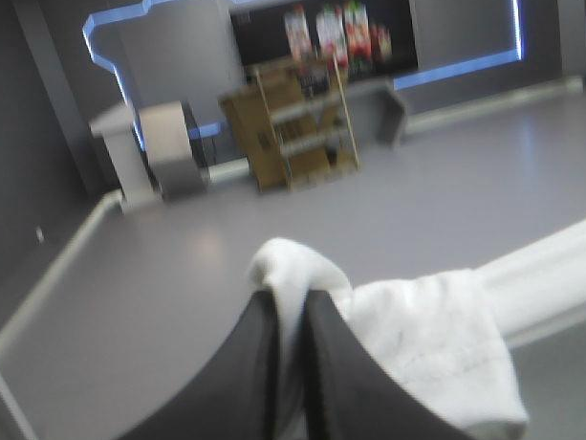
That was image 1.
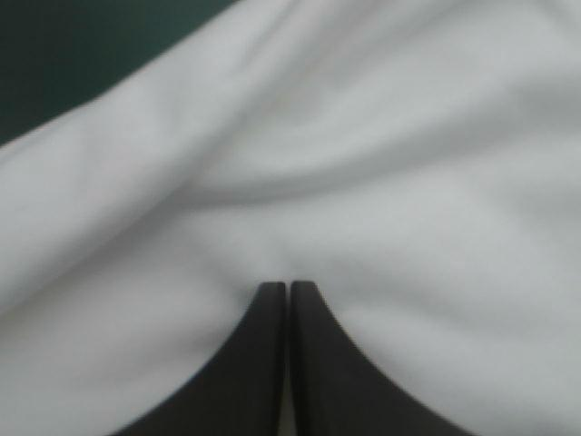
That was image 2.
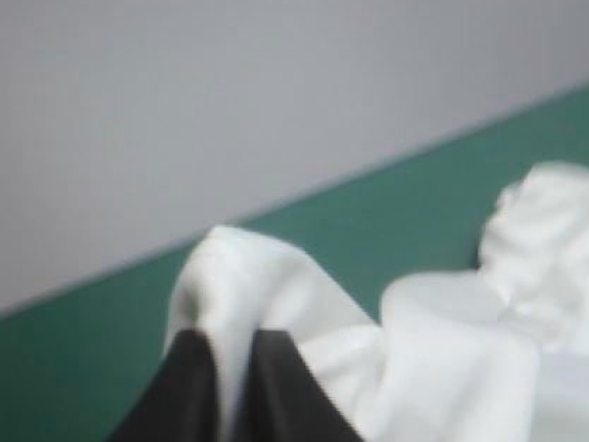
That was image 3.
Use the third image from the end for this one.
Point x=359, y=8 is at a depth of 14.0 ft.
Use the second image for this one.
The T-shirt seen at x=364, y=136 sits 0.4 ft from the camera.
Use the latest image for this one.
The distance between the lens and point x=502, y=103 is 2.2 ft.
